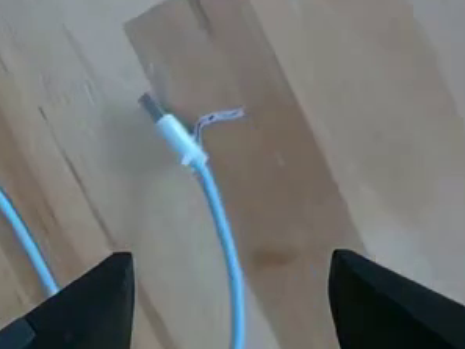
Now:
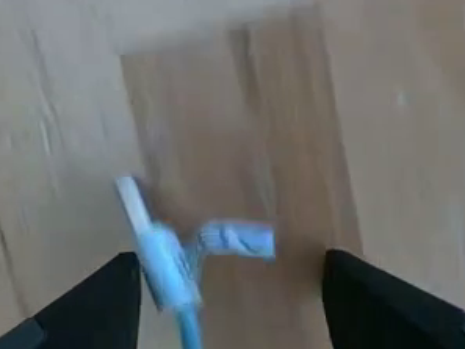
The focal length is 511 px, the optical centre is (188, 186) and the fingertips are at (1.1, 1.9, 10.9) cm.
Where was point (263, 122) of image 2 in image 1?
[219, 44]
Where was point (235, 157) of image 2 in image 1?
[207, 67]
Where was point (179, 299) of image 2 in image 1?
[192, 154]
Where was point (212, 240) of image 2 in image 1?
[205, 121]
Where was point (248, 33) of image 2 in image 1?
out of view
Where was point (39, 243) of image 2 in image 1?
[98, 165]
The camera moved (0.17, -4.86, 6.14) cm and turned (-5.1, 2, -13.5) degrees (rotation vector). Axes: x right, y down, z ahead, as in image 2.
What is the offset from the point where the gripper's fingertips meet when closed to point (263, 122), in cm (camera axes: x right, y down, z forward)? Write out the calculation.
Match in image 1: (219, 44)
Lens distortion: small
With the camera's turn undone = (219, 44) rotated by (5.1, -2, 13.5) degrees = (240, 4)
Parallax in y = 4 - 122 = -118 px
Pixels from centre = 4 - 186 = -182 px
Depth = (focal length · move down - pixels from centre · move ahead) / parallax = (511 · (-4.86) - (-182) · 6.14) / (-118) = (-2483.46 - (-1117.48)) / (-118) = -1365.98 / (-118) = 11.6 cm
Right of the camera = (x - centre x) · depth / focal length = (263 - 188) · 11.6 / 511 = 1.7 cm
Down from the camera = (y - centre y) · depth / focal length = (122 - 186) · 11.6 / 511 = -1.5 cm
From the fingertips = (right, down, depth) - fingertips = (1.7, -1.5, 11.6) - (1.1, 1.9, 10.9) = (0.6, -3.4, 0.7) cm
Between the fingers? no
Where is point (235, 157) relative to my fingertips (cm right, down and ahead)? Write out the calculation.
Match in image 1: (207, 67)
Lens distortion: small
With the camera's turn undone = (207, 67) rotated by (5.1, -2, 13.5) degrees = (223, 24)
Parallax in y = 24 - 157 = -133 px
Pixels from centre = 24 - 186 = -162 px
Depth = (focal length · move down - pixels from centre · move ahead) / parallax = (511 · (-4.86) - (-162) · 6.14) / (-133) = (-2483.46 - (-994.68)) / (-133) = -1488.78 / (-133) = 11.2 cm
Right of the camera = (x - centre x) · depth / focal length = (235 - 188) · 11.2 / 511 = 1.0 cm
Down from the camera = (y - centre y) · depth / focal length = (157 - 186) · 11.2 / 511 = -0.6 cm
From the fingertips = (right, down, depth) - fingertips = (1.0, -0.6, 11.2) - (1.1, 1.9, 10.9) = (-0.1, -2.5, 0.3) cm
Between the fingers? no
